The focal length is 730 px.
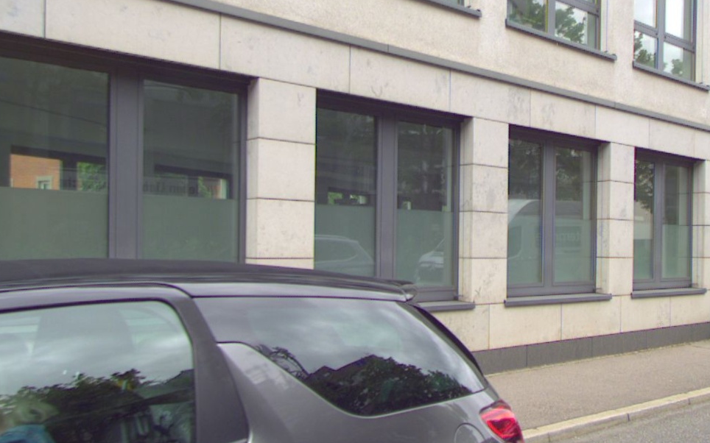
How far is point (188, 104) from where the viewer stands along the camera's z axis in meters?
8.72

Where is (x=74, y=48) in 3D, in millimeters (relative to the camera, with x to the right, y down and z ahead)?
(-2084, -1235, 5594)

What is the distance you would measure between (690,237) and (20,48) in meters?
9.94

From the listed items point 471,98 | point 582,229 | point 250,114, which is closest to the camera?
point 250,114

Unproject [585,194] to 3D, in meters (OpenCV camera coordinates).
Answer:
(3.20, -0.36, 9.97)

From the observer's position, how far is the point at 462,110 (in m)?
7.88

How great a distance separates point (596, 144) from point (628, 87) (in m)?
0.92

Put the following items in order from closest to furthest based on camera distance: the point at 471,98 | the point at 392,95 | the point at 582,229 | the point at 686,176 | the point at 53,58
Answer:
the point at 53,58 < the point at 392,95 < the point at 471,98 < the point at 582,229 < the point at 686,176

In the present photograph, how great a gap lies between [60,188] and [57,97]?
326cm

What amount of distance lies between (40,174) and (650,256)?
27.6ft

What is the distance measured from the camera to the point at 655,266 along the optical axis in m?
10.7

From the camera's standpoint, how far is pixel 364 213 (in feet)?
24.1

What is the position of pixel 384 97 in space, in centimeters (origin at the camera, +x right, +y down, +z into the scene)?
(30, -119, 732)

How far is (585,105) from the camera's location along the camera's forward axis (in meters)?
9.26

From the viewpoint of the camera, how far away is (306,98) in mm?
6612

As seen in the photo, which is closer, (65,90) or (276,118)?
(276,118)

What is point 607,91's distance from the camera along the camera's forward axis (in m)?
9.58

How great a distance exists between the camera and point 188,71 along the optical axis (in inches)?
243

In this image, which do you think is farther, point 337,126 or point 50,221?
point 337,126

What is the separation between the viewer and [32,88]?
26.0 feet

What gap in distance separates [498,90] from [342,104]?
6.78ft

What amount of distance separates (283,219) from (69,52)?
211cm

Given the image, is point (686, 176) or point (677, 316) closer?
point (677, 316)
